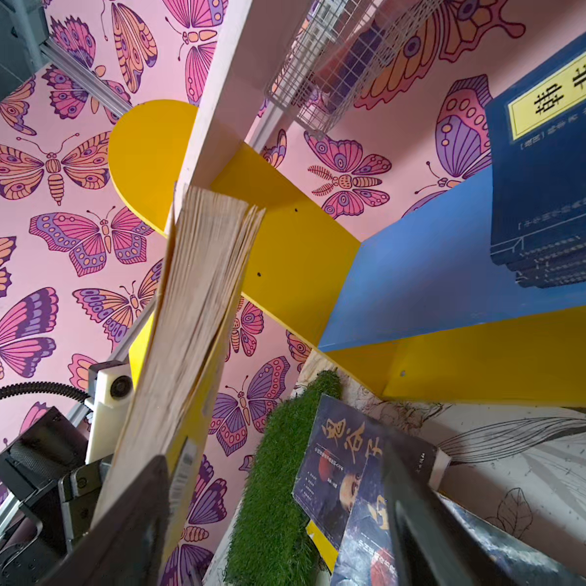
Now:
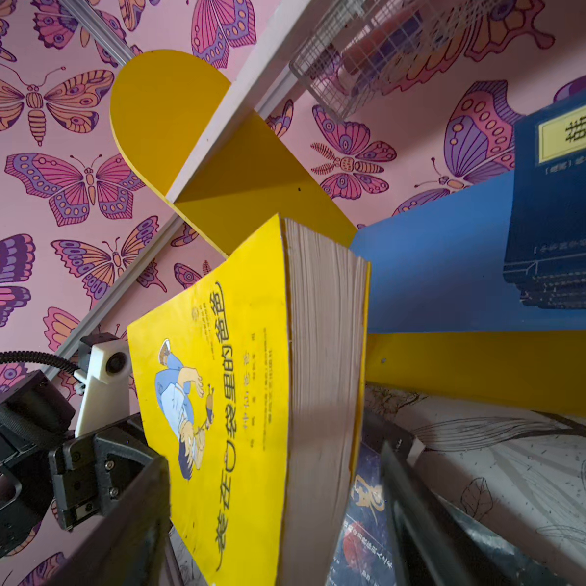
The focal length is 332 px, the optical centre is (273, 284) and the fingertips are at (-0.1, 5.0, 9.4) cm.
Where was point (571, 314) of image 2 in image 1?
[572, 289]
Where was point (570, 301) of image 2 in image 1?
[567, 275]
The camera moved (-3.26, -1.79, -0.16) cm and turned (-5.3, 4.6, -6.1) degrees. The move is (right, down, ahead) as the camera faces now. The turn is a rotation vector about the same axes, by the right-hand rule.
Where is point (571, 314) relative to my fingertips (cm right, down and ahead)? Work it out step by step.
In image 1: (572, 289)
Lens distortion: small
Without the rotation = (572, 289) rotated by (5.3, -4.6, 6.1) degrees = (526, 287)
Shift in x = 526 - 571 = -45 px
Pixels from centre = 526 - 273 = 253 px
Depth = (focal length * move right - pixels from centre * move ahead) / shift = (332 * (-3.26) - 253 * (-0.16)) / (-45) = (-1082.32 - (-40.48)) / (-45) = -1041.84 / (-45) = 23.2 cm
Right of the camera = (x - centre x) * depth / focal length = (571 - 273) * 23.2 / 332 = 20.8 cm
Down from the camera = (y - centre y) * depth / focal length = (314 - 284) * 23.2 / 332 = 2.1 cm
From the fingertips = (right, down, depth) - fingertips = (20.8, 2.1, 23.2) - (-0.1, 5.0, 9.4) = (20.9, -2.9, 13.8) cm
Between the fingers? no
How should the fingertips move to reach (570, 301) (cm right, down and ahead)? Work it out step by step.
In image 1: (567, 275)
Lens distortion: small
Without the rotation = (567, 275) rotated by (5.3, -4.6, 6.1) degrees = (524, 274)
Shift in x = 524 - 570 = -46 px
Pixels from centre = 524 - 273 = 251 px
Depth = (focal length * move right - pixels from centre * move ahead) / shift = (332 * (-3.26) - 251 * (-0.16)) / (-46) = (-1082.32 - (-40.16)) / (-46) = -1042.16 / (-46) = 22.7 cm
Right of the camera = (x - centre x) * depth / focal length = (570 - 273) * 22.7 / 332 = 20.3 cm
Down from the camera = (y - centre y) * depth / focal length = (301 - 284) * 22.7 / 332 = 1.2 cm
From the fingertips = (right, down, depth) - fingertips = (20.3, 1.2, 22.7) - (-0.1, 5.0, 9.4) = (20.4, -3.8, 13.3) cm
Between the fingers? no
